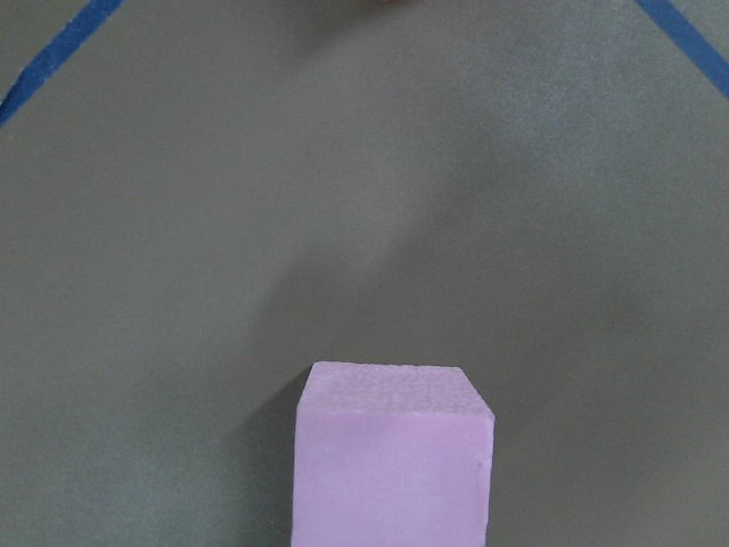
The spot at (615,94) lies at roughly 217 millimetres from the camera.
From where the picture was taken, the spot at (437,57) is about 216 millimetres away.
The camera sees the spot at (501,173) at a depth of 219 millimetres.
